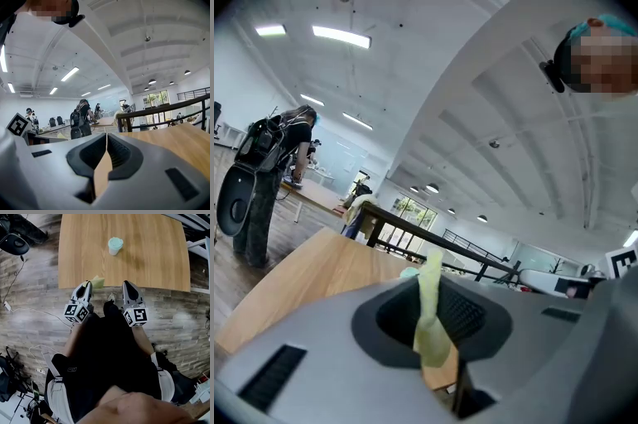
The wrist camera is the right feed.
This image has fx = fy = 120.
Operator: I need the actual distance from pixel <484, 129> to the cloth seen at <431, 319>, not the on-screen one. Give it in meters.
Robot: Approximately 3.616 m.
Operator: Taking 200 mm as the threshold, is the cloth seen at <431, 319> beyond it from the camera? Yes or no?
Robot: No.
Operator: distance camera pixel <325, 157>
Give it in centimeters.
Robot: Approximately 372.7 cm.
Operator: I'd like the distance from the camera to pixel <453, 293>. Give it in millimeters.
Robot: Approximately 74 mm.
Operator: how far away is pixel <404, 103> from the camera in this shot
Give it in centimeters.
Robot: Approximately 285.7 cm.
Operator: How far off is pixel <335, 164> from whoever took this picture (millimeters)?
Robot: Approximately 4008 mm.
